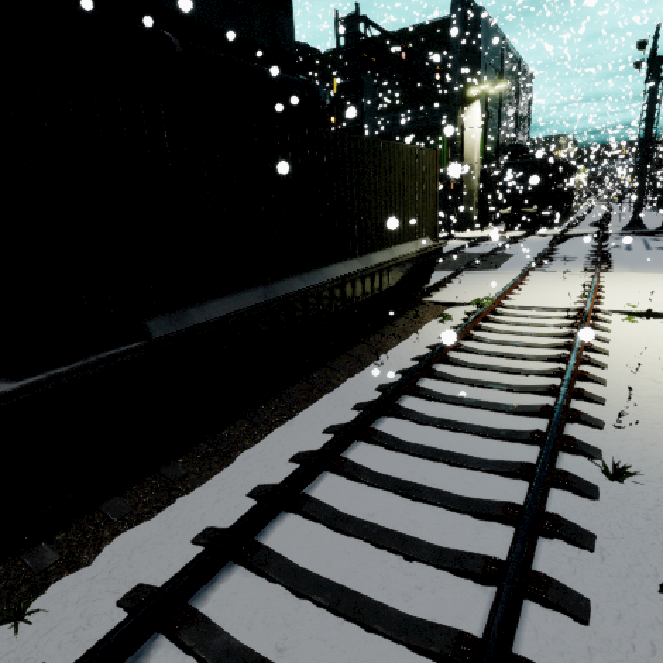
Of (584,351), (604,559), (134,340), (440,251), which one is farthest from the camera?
(440,251)

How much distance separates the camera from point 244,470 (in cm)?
519

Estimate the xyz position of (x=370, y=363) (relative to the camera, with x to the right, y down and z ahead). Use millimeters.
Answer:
(725, 622, 8657)

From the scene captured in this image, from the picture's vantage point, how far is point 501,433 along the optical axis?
5.52 m

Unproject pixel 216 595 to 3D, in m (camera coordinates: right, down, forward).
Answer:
(-0.89, 2.05, 3.37)

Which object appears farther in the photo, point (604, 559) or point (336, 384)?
point (336, 384)

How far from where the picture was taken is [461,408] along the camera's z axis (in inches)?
251

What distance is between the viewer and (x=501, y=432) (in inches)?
219

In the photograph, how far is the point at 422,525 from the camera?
162 inches

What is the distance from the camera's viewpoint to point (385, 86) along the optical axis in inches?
1449

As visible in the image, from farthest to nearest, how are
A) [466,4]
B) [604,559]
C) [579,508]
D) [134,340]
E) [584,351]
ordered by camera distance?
[466,4] > [584,351] > [134,340] > [579,508] > [604,559]

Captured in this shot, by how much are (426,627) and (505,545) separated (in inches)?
45.4

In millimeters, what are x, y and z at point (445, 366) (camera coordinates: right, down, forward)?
(1971, 620, 7998)

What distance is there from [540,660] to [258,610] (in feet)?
6.21

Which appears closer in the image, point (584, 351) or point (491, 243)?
point (584, 351)

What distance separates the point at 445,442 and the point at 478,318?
561cm

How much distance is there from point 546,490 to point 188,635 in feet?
10.9

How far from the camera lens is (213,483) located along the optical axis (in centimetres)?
504

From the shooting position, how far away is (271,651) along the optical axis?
296 cm

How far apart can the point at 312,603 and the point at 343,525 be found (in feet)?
2.73

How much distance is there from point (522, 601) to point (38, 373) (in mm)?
4468

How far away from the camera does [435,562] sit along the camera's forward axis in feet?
11.8
